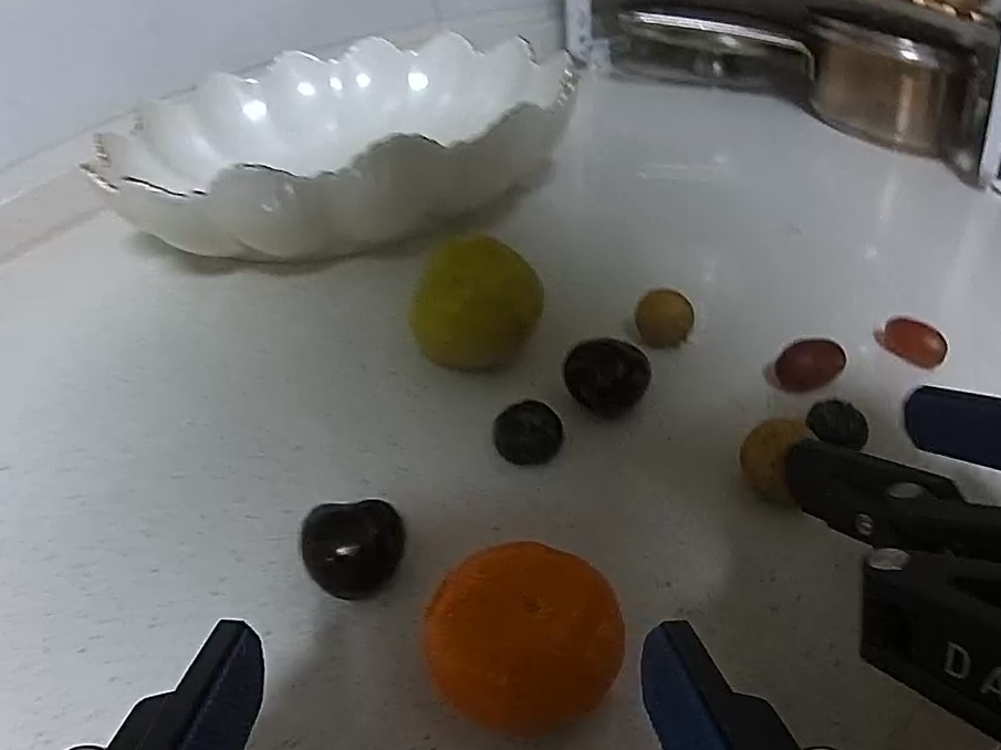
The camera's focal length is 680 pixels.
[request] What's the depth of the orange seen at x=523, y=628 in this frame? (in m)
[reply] 0.136 metres
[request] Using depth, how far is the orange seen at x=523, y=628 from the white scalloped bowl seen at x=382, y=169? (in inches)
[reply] 7.8 inches
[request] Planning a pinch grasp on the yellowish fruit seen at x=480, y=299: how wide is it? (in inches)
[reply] 1.7 inches
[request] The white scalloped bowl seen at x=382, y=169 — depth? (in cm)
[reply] 25.7 centimetres
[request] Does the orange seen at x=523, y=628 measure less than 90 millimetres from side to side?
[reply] yes
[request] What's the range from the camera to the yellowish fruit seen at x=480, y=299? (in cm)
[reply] 22.3 centimetres
